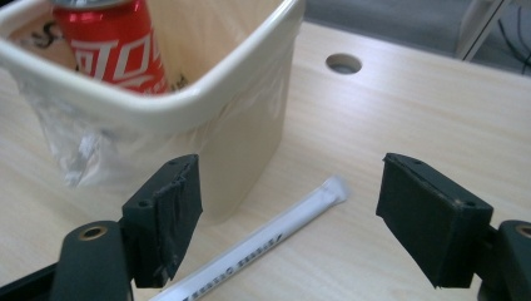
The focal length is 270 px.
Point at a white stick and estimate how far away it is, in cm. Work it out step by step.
Pixel: (251, 250)
Opposite edges: (246, 238), (258, 256)
Size in the image = √((258 - 246)² + (256 - 238)²) = 22 px
Physical size ≈ 1.7 cm
Depth = focal length · physical size / size in the image = 270 · 1.7 / 22 = 20.9 cm
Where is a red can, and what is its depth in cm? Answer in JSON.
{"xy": [105, 28], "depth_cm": 16.2}
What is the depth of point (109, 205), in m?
0.248
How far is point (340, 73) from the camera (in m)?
0.379
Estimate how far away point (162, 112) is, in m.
0.117
